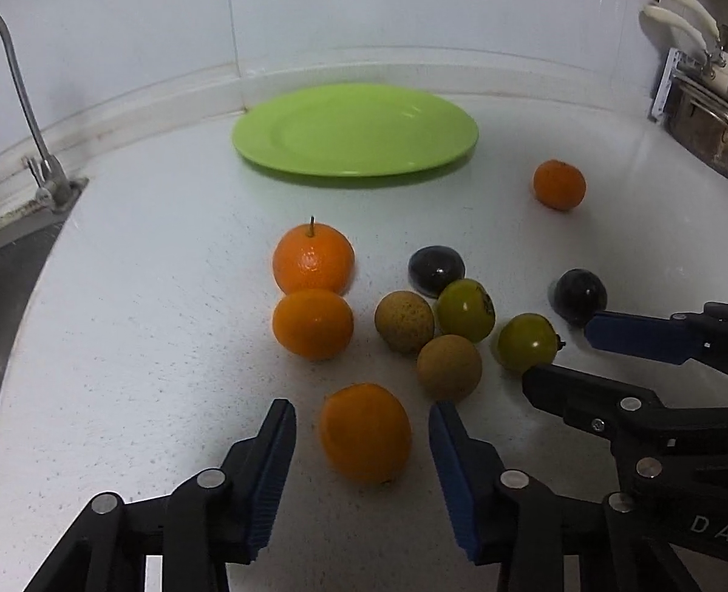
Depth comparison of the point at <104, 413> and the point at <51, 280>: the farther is the point at <51, 280>.
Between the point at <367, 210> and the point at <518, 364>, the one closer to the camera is the point at <518, 364>.
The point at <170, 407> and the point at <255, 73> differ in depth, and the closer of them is the point at <170, 407>.
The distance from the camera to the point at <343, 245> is 17.7 centimeters.
